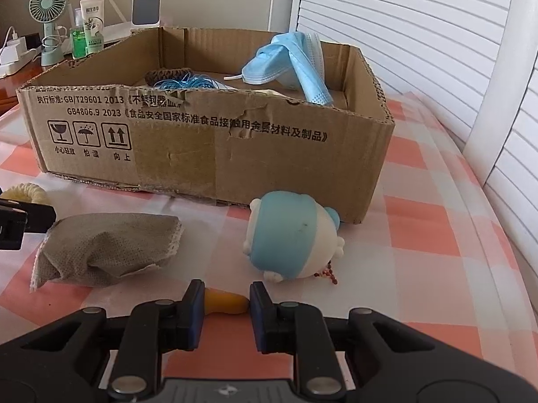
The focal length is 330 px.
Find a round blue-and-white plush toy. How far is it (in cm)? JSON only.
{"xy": [294, 240], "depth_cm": 15.6}
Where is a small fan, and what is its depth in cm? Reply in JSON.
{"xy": [48, 2], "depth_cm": 58.8}
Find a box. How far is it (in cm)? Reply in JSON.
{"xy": [234, 146], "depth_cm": 18.7}
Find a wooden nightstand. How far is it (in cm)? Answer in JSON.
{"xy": [3, 90], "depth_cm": 55.8}
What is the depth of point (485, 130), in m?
0.286
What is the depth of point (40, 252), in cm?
15.5
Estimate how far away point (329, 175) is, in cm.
18.4
